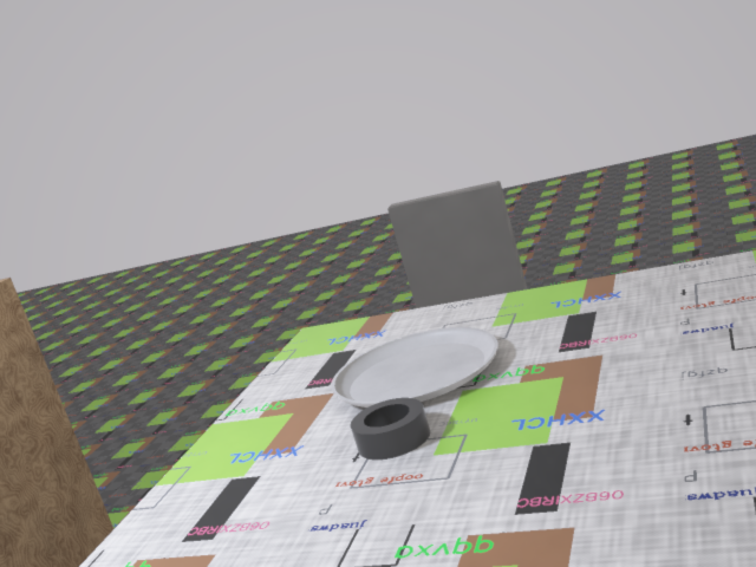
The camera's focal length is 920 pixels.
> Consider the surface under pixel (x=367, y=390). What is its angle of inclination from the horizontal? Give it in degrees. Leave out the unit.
0
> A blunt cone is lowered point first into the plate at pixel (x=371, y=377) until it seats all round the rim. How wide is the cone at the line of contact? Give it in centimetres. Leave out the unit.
13
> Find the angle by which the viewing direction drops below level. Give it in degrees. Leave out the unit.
15
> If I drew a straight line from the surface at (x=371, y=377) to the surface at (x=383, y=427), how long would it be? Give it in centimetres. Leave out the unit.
14
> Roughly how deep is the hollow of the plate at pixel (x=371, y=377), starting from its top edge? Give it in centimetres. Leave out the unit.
1
